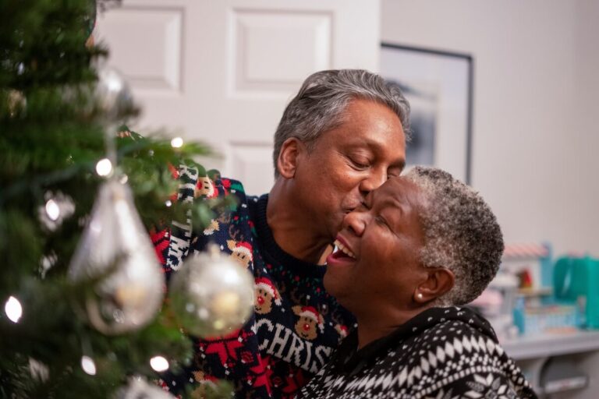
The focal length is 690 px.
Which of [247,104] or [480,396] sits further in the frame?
[247,104]

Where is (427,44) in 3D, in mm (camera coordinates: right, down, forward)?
(621, -754, 3367)

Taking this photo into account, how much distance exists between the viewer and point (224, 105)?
2.17 metres

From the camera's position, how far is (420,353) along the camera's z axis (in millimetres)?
971

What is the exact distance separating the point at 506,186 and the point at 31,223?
337 cm

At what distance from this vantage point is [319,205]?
1.40 meters

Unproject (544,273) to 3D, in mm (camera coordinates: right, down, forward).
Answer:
(1278, 388, 3602)

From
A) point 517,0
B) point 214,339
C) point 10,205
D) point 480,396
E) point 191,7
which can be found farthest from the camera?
point 517,0

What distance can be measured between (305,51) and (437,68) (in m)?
1.38

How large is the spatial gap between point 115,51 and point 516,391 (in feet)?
5.37

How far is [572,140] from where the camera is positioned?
12.5ft

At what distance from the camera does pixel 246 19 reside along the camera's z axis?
2.18 m

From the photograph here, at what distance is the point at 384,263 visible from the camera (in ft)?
3.80

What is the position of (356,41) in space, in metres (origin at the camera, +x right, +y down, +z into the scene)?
(0.18, -0.50, 2.20)

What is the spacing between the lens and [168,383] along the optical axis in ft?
4.00

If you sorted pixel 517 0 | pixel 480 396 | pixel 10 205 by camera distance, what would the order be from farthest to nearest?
pixel 517 0
pixel 480 396
pixel 10 205

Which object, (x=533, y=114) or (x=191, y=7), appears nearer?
(x=191, y=7)

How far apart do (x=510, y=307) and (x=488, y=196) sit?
598 millimetres

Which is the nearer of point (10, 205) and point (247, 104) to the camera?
point (10, 205)

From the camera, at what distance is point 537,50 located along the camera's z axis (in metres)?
3.66

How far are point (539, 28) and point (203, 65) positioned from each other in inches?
87.5

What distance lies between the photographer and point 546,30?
3.68 m

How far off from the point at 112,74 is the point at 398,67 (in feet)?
9.48
